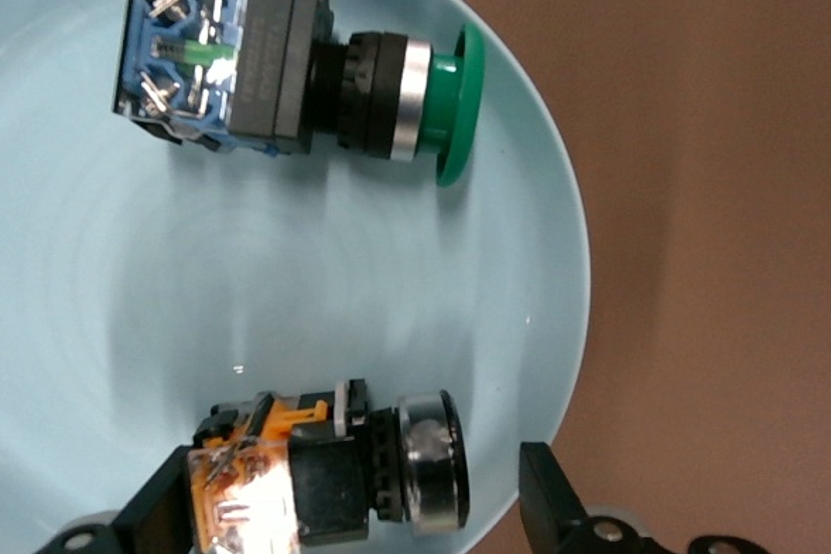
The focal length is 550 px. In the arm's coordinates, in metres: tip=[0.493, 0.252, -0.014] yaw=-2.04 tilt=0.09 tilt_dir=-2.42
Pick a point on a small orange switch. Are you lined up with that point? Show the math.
Small orange switch: pixel (325, 475)
Going straight down, the gripper lands at: (364, 456)
Error right in the image ≈ -0.009 m
Error up in the image ≈ 0.012 m (measured parallel to the ground, though from here the point appears below the landing spot)
Image right, in the arm's axes = (cos(yaw), sin(yaw)) = (cos(-2.04), sin(-2.04)) = (-0.452, -0.892)
Image up, in the arm's axes = (-sin(yaw), cos(yaw)) = (0.892, -0.452)
Move = error right × image right + error up × image up = -0.009 × (-0.452, -0.892) + 0.012 × (0.892, -0.452) = (0.015, 0.003) m
Goal = tip + move = (0.493, 0.252) + (0.015, 0.003) = (0.508, 0.255) m
Length of the move = √(0.015² + 0.003²) = 0.015 m
Lined up (within 0.02 m)? 0.015 < 0.02, so yes
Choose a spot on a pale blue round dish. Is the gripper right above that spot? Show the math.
Pale blue round dish: pixel (43, 314)
Going straight down, the gripper lands at: (364, 456)
Error right in the image ≈ -0.085 m
Error up in the image ≈ 0.048 m
Image right, in the arm's axes = (cos(yaw), sin(yaw)) = (cos(-2.04), sin(-2.04)) = (-0.452, -0.892)
Image up, in the arm's axes = (-sin(yaw), cos(yaw)) = (0.892, -0.452)
Move = error right × image right + error up × image up = -0.085 × (-0.452, -0.892) + 0.048 × (0.892, -0.452) = (0.081, 0.054) m
Goal = tip + move = (0.493, 0.252) + (0.081, 0.054) = (0.574, 0.306) m
Length of the move = √(0.081² + 0.054²) = 0.097 m
Lined up (within 0.02 m)? 0.097 ≥ 0.02, so no
